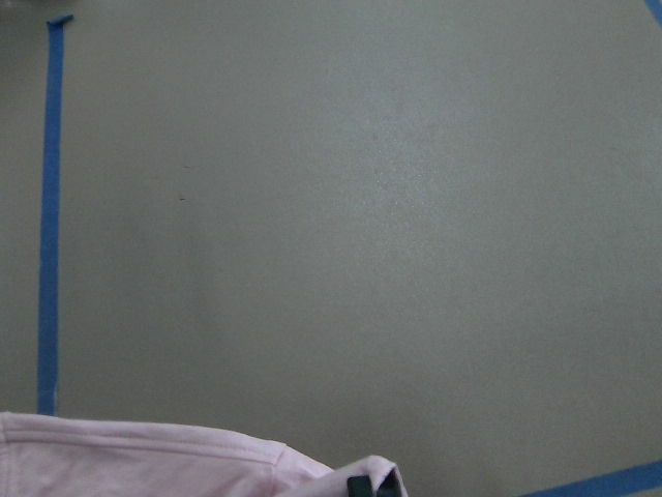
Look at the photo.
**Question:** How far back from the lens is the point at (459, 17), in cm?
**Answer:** 32.1 cm.

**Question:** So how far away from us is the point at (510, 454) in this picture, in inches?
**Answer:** 8.5 in.

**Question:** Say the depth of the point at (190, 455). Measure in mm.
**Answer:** 217 mm.

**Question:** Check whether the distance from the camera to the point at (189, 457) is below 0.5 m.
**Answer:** Yes.

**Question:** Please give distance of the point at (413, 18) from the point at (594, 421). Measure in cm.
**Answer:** 26.4 cm.

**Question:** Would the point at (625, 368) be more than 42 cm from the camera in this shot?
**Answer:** No.

